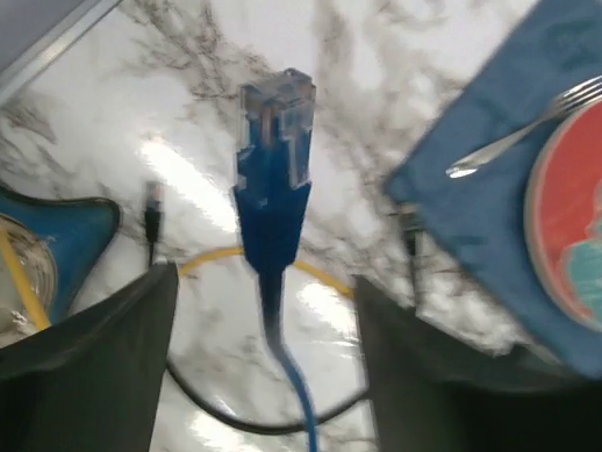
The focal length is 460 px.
Q1. So how far away from us is pixel x=473, y=116 in this picture? Use cm. A rough figure will do.
A1. 39 centimeters, roughly.

Q2. So how far away from us is pixel x=321, y=238 in this picture? Use cm. A rough figure will do.
A2. 37 centimeters, roughly.

Q3. So how far away from us is pixel x=408, y=35 in this picture? Use cm. A rough figure will do.
A3. 39 centimeters, roughly.

